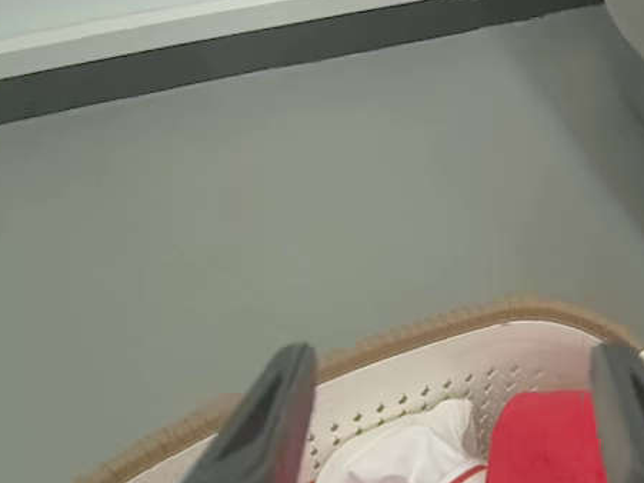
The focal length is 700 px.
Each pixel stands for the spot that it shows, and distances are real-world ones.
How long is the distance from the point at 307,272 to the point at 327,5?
23.1 centimetres

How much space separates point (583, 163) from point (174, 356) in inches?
14.27

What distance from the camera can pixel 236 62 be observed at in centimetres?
62.5

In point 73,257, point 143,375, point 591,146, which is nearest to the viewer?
point 143,375

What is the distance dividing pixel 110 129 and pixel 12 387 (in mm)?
228

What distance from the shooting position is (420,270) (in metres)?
0.508

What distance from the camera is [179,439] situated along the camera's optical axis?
283 mm

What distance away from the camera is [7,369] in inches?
18.44

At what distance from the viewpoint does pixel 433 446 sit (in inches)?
12.76

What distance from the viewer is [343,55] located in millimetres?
652

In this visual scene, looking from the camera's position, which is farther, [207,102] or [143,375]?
[207,102]

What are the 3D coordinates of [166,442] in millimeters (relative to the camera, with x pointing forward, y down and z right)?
(282, 80, -62)

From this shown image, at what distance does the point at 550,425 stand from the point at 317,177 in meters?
0.330

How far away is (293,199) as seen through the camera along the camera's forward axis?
1.812 feet

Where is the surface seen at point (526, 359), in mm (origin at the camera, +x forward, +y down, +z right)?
(338, 59, 104)

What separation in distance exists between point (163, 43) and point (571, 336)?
401mm

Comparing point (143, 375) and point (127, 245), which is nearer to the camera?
point (143, 375)

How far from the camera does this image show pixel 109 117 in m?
0.605

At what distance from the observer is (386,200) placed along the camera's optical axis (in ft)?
1.804

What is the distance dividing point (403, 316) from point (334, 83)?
0.799 ft

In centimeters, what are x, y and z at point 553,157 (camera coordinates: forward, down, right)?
(57.6, -7.3, 19.7)

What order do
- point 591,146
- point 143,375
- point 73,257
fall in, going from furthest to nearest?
point 591,146, point 73,257, point 143,375
